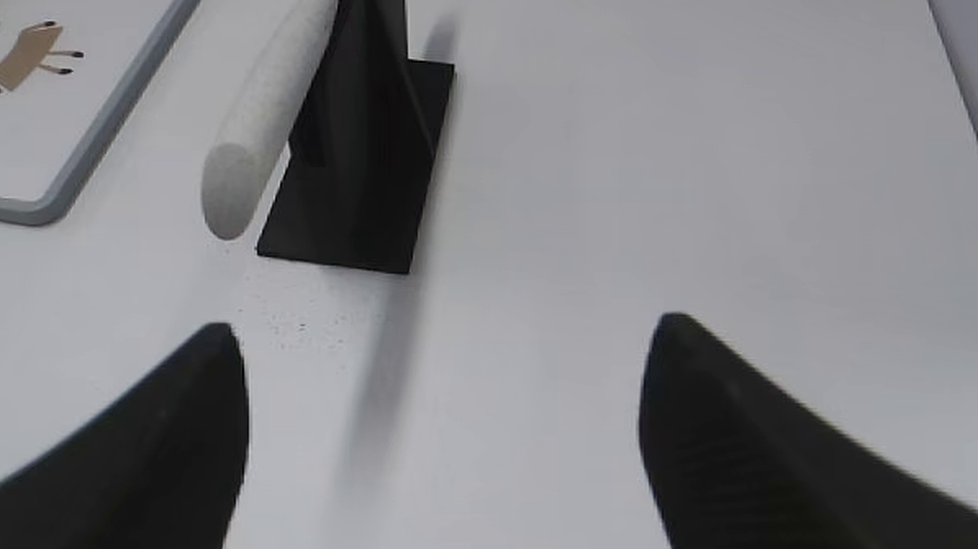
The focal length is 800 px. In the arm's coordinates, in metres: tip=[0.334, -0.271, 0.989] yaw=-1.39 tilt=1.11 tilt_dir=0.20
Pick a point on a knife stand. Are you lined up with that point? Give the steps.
Knife stand: at (362, 164)
Where the gripper would land if it went straight down: below the image
Offset right in the image ≈ -0.046 m
Offset up in the image ≈ 0.218 m
Image right, in the arm's axes = (cos(yaw), sin(yaw)) = (cos(-1.39), sin(-1.39)) = (0.180, -0.984)
Image up, in the arm's axes = (-sin(yaw), cos(yaw)) = (0.984, 0.180)
Move = offset right × image right + offset up × image up = -0.046 × (0.180, -0.984) + 0.218 × (0.984, 0.180) = (0.206, 0.085) m
Target = tip + move = (0.334, -0.271) + (0.206, 0.085) = (0.540, -0.186) m
Distance to move = √(0.206² + 0.085²) = 0.223 m
Lined up (within 0.02 m)? 0.223 ≥ 0.02, so no
